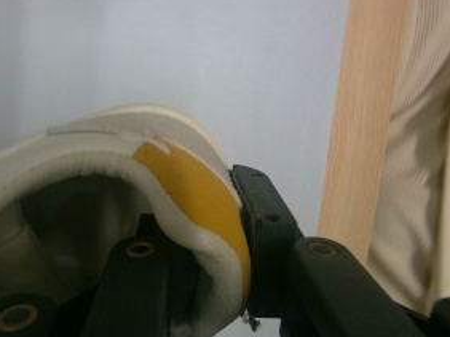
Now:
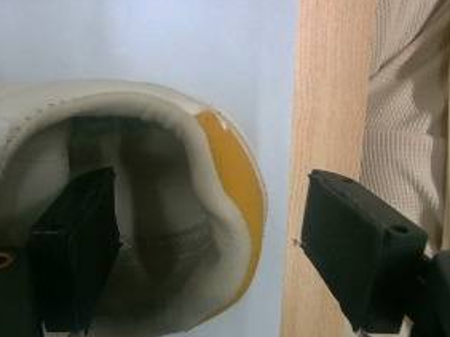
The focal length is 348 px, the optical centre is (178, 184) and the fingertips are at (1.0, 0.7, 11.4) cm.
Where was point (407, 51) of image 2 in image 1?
[416, 106]
